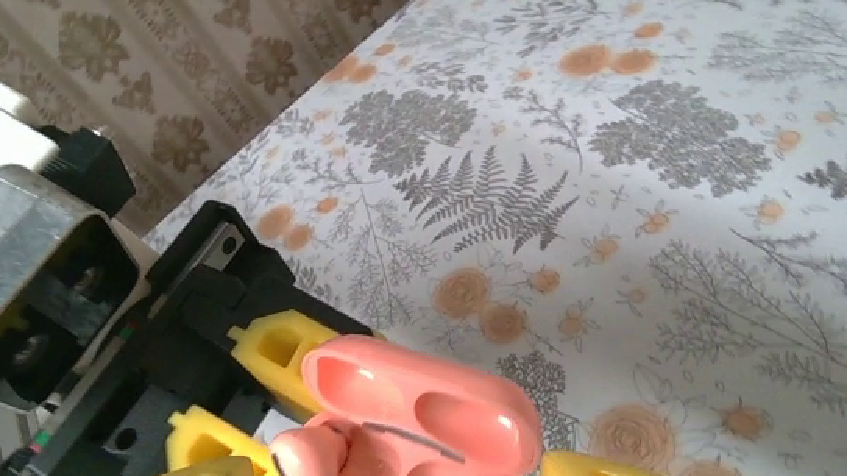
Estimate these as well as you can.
Along the camera's viewing axis, the earbud is 13.7 centimeters out.
Looking through the camera, the salmon-pink charging case is about 13.9 centimeters away.
The overall length of the lid works out to 5.7 centimeters.
